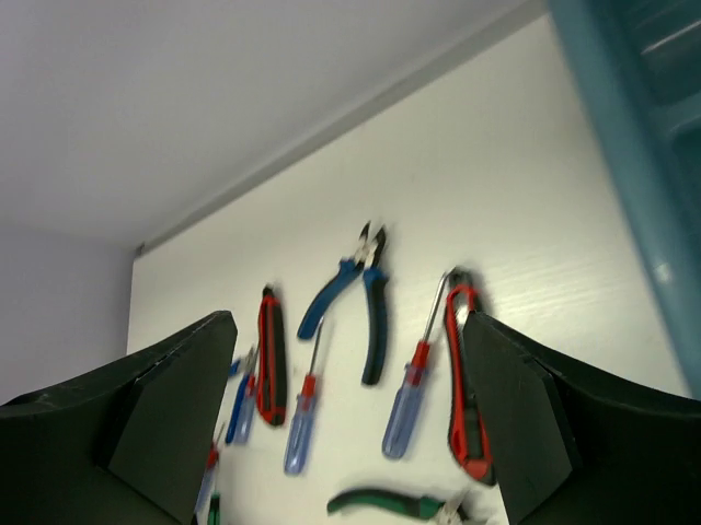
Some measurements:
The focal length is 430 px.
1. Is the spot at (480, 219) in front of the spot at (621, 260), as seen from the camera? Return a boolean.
False
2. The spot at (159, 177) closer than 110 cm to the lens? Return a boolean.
True
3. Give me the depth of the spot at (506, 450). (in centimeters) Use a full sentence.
Relative to the camera, the spot at (506, 450) sits at a depth of 10.7 cm.
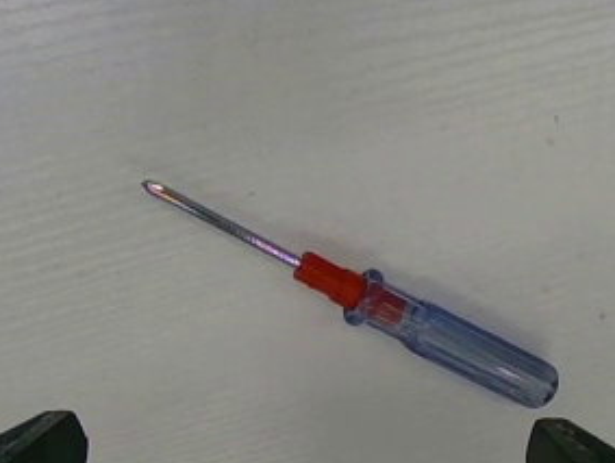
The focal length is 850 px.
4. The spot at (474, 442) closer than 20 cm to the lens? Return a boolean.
False
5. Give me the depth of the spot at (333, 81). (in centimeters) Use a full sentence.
Relative to the camera, the spot at (333, 81) sits at a depth of 28.4 cm.
